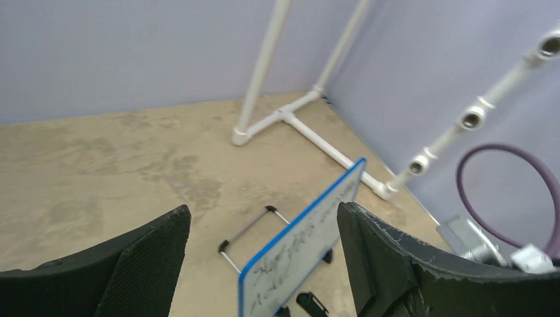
<question>How far must the fingertips go to be at the board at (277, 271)? No need to be exact. Reply in plain English.</question>
<answer>The board sits 25cm from the gripper's fingertips.</answer>
